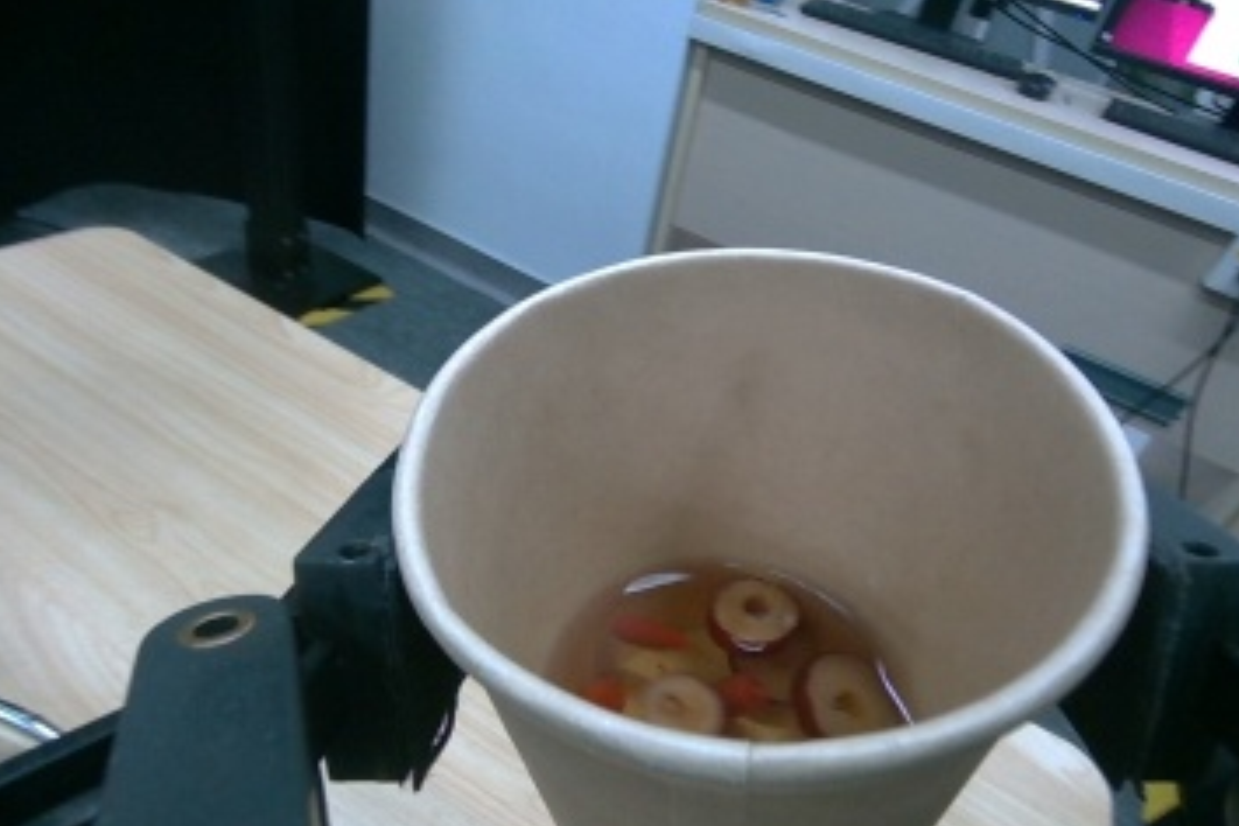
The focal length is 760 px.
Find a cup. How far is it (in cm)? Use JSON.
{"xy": [764, 407], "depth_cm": 12.5}
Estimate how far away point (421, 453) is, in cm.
7.6
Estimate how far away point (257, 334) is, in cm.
53.5
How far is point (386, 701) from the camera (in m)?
0.072
